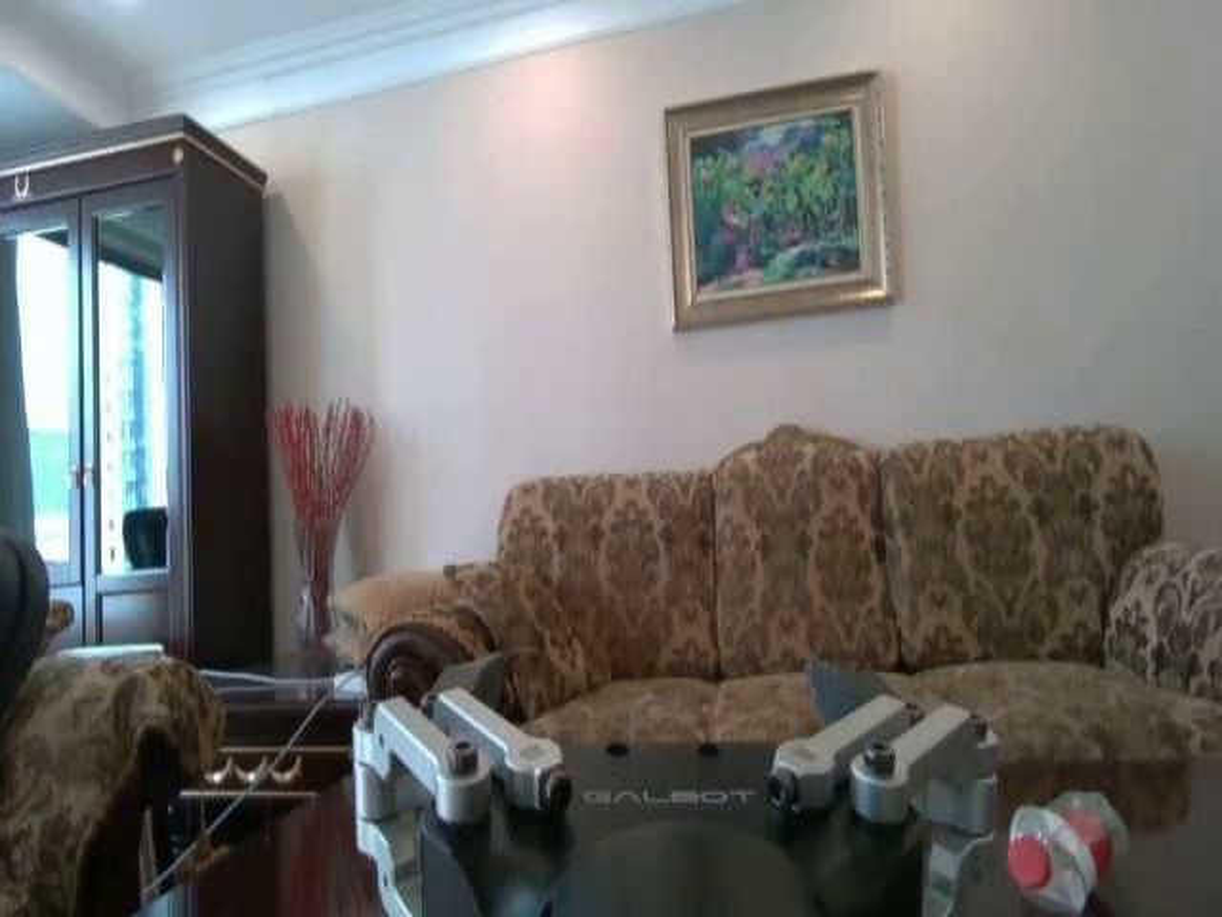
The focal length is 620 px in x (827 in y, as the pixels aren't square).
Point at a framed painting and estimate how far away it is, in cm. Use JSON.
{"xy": [778, 190], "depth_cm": 228.1}
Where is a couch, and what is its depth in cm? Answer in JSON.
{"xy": [995, 572], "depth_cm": 174.9}
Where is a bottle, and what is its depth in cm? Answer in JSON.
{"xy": [1066, 841], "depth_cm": 54.4}
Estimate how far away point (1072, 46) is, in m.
2.107
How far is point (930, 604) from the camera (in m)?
1.776
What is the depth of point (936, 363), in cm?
215.6
